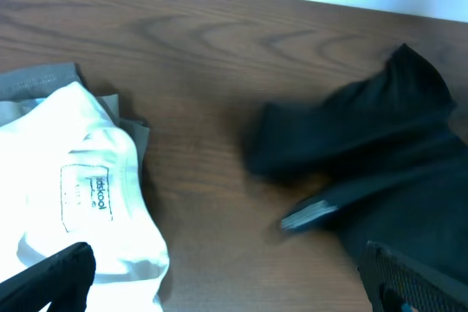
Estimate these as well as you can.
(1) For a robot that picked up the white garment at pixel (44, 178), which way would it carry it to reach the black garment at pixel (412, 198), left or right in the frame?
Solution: right
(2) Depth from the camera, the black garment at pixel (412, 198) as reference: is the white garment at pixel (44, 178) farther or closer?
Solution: closer
